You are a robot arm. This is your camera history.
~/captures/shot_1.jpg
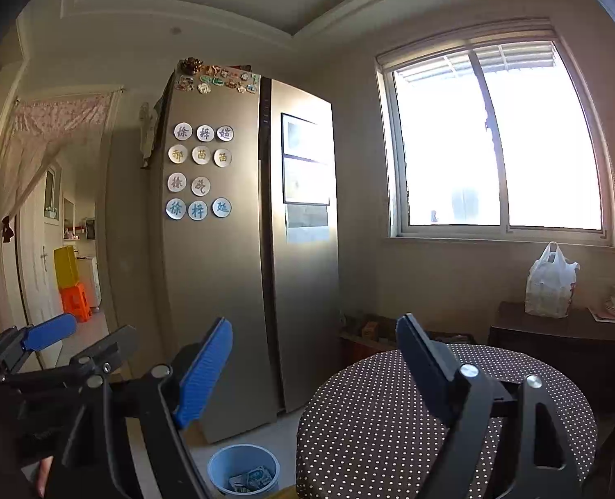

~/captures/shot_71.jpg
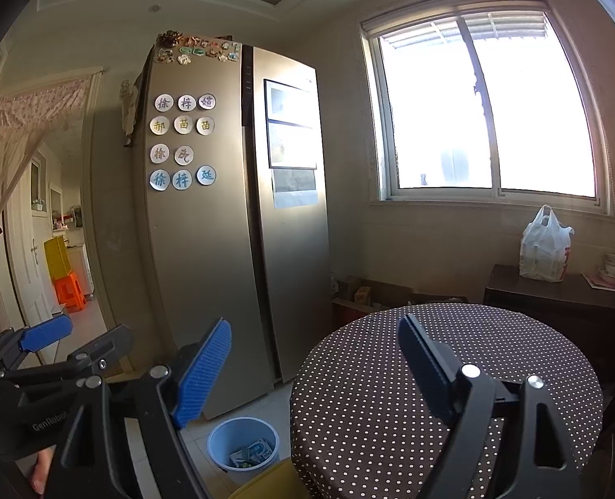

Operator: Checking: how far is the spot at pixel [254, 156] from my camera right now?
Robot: 103.6 cm
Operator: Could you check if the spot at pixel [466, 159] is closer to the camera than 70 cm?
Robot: no
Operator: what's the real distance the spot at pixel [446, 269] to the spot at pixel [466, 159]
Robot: 67.9 cm
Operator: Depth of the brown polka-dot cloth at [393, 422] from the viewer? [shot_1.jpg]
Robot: 32.9 cm
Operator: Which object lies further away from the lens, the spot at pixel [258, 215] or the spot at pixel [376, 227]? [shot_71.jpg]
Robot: the spot at pixel [376, 227]
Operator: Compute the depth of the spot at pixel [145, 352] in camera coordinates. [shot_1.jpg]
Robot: 134.5 cm
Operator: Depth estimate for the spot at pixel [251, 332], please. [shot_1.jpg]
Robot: 106.0 cm
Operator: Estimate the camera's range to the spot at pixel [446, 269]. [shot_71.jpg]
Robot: 131.2 cm
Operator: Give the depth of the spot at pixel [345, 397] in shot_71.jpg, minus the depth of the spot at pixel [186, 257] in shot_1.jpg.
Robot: -54.6 cm
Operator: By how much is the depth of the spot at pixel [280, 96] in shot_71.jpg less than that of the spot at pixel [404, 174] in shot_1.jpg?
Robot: 51.1 cm
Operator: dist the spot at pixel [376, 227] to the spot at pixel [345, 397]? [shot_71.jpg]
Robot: 140.7 cm
